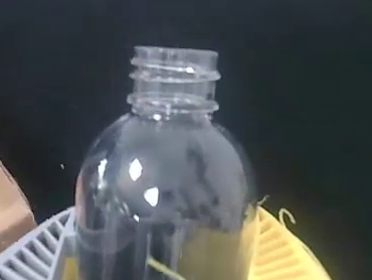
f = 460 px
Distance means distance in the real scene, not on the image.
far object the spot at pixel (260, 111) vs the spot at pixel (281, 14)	The spot at pixel (281, 14).
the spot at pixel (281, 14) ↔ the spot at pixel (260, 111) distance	101 millimeters.
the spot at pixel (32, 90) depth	289 millimeters.
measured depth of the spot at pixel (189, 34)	333 millimeters.
